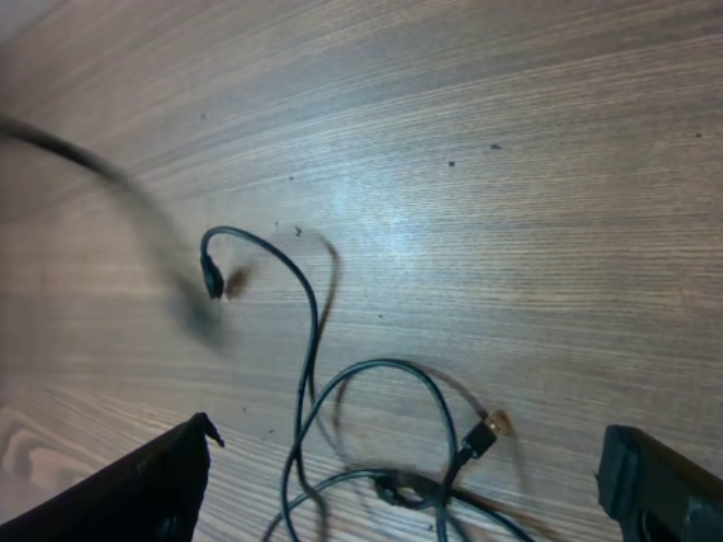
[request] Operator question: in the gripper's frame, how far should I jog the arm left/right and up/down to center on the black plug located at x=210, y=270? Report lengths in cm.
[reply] left: 19.6 centimetres, down: 12.4 centimetres
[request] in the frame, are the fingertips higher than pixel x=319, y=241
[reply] no
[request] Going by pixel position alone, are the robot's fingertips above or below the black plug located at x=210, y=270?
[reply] below
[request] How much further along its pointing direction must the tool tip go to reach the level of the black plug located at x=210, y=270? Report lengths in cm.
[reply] 35.4 centimetres
